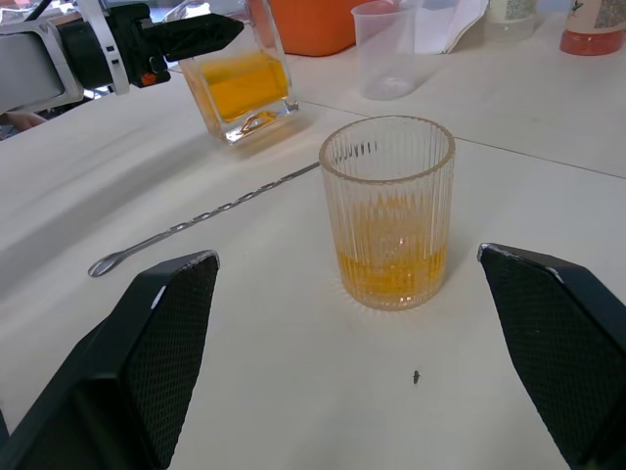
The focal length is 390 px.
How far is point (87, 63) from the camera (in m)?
0.29
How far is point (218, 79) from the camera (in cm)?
35.5
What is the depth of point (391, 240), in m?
0.19
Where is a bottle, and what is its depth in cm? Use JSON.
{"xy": [510, 22], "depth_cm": 49.6}
